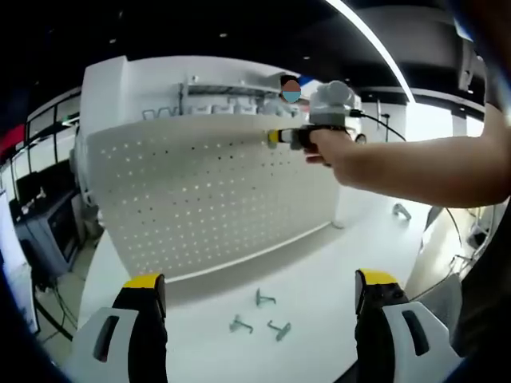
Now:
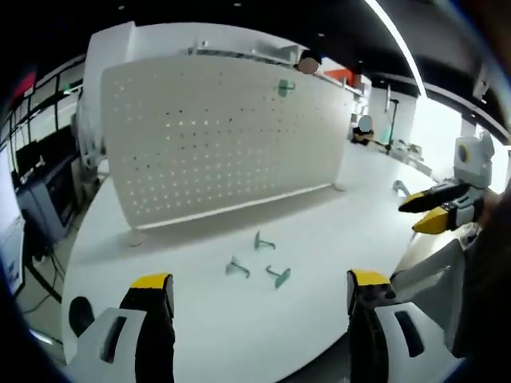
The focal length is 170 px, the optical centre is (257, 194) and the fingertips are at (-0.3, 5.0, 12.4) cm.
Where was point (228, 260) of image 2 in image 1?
[231, 319]
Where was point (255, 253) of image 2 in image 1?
[257, 309]
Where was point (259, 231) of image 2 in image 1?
[260, 287]
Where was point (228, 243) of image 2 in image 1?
[230, 301]
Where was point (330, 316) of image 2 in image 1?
[331, 359]
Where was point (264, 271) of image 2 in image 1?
[266, 326]
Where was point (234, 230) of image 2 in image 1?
[235, 288]
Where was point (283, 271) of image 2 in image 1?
[284, 325]
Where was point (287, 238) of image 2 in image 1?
[287, 291]
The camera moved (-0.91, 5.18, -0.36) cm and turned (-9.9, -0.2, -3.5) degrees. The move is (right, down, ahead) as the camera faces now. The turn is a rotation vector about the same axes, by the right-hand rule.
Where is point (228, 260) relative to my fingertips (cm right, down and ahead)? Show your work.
Match in image 1: (231, 319)
Lens distortion: too large to triangulate
Depth by eye ≈ 30.3 cm
Right of the camera ≈ -5.6 cm
Down from the camera ≈ 12.4 cm
Offset = (right, down, depth) − fingertips = (-5.6, 12.4, 30.3) − (-0.3, 5.0, 12.4) = (-5.3, 7.4, 17.9) cm
Would the fingertips close on that exact spot? no
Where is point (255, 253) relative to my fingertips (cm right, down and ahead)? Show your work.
Match in image 1: (257, 309)
Lens distortion: too large to triangulate
Depth by eye ≈ 32.4 cm
Right of the camera ≈ -0.4 cm
Down from the camera ≈ 11.6 cm
Offset = (right, down, depth) − fingertips = (-0.4, 11.6, 32.4) − (-0.3, 5.0, 12.4) = (-0.1, 6.6, 20.0) cm
Would the fingertips close on that exact spot? no
